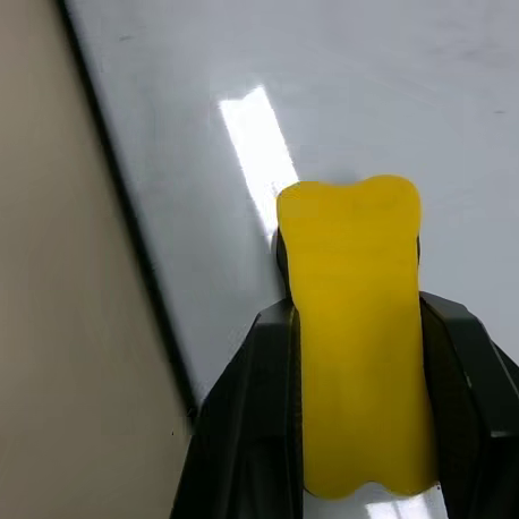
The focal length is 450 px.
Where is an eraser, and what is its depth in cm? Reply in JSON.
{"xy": [355, 330], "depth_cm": 8.6}
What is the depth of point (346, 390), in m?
0.083
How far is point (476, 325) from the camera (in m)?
0.079
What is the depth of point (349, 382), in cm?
8.3
